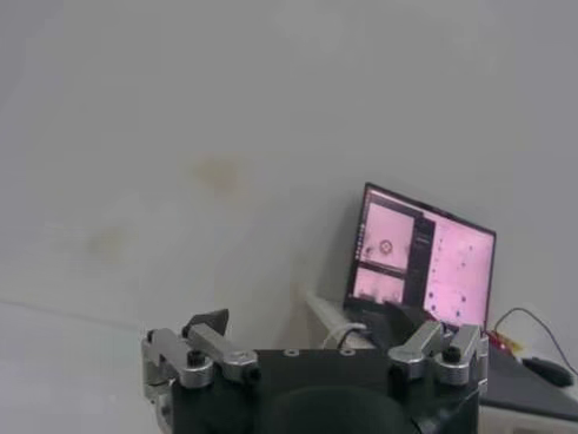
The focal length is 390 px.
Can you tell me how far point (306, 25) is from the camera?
0.752m

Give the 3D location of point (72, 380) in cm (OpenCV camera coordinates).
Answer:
(-28.9, 21.8, 51.2)

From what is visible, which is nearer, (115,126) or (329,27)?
(115,126)

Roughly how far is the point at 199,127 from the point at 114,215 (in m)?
0.219

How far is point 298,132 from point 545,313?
821mm

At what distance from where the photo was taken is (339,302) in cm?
82.7

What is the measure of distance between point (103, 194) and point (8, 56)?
0.255m

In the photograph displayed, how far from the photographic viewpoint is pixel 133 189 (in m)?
0.699

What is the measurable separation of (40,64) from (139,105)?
161 millimetres

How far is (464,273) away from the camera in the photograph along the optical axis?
83.6cm

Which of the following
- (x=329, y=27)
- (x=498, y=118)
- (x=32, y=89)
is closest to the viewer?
(x=32, y=89)

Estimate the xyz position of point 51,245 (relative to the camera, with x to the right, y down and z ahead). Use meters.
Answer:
(-0.412, 0.050, 0.670)

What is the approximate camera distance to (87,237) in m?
0.686

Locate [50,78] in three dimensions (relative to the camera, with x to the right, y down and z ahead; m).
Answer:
(-0.394, -0.228, 0.642)

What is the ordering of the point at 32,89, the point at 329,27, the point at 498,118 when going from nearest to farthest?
the point at 32,89, the point at 329,27, the point at 498,118

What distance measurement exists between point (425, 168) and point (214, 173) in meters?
0.461

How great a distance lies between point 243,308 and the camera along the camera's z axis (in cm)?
78.3

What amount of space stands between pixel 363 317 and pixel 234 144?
1.305 feet

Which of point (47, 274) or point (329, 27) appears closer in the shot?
point (47, 274)

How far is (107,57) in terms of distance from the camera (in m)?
0.663

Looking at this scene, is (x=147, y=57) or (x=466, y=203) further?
(x=466, y=203)

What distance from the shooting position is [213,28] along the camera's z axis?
27.78 inches

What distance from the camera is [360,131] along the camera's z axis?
2.651 ft
